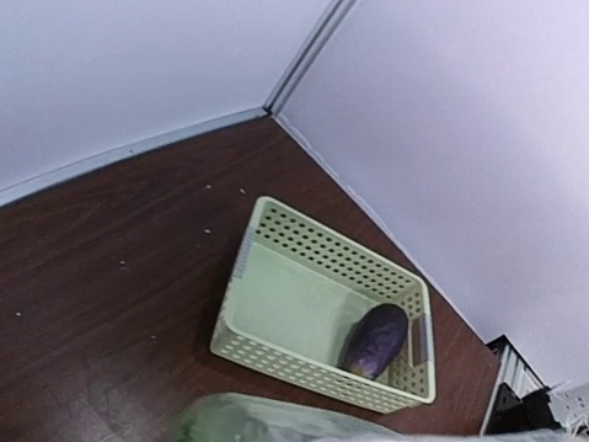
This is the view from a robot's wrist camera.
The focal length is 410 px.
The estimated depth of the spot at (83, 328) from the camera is 15.6in.
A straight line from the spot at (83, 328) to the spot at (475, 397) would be 24.9in long.
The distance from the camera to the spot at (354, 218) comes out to 30.4in.
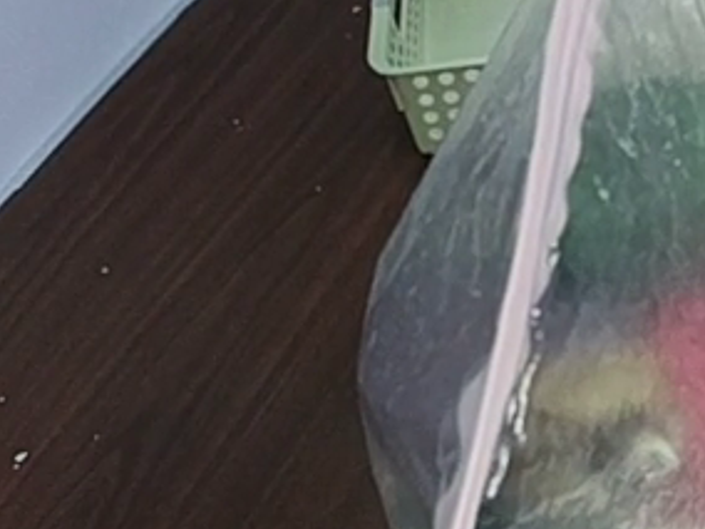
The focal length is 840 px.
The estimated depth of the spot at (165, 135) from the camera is 24.0in.
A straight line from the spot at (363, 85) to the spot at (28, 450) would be 13.1in long.
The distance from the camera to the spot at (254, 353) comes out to 18.8in.
